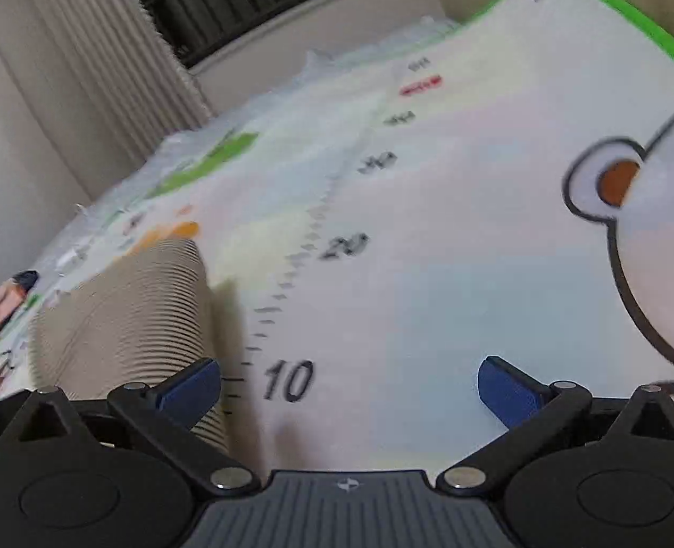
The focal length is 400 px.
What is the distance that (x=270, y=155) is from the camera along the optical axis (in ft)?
1.57

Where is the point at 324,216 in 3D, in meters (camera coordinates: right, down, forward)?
(-0.009, -0.042, 0.289)

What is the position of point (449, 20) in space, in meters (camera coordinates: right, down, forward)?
(0.283, -0.648, 0.836)

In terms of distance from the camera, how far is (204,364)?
11.9cm

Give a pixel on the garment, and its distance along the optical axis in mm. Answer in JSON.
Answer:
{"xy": [131, 328], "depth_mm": 173}

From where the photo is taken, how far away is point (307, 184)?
34.8cm

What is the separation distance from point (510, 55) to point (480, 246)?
264 mm

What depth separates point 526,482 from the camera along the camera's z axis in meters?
0.05

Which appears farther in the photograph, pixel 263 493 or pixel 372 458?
pixel 372 458

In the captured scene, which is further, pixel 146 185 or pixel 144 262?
pixel 146 185

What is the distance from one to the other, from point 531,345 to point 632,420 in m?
0.08

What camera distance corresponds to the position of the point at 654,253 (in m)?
0.13

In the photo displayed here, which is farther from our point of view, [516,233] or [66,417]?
[516,233]

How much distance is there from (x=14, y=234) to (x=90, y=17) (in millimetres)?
1281

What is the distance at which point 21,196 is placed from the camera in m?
1.44

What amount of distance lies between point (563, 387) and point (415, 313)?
0.10 m

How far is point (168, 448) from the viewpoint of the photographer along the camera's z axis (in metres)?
0.06

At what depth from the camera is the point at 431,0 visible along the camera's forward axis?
154.2 cm
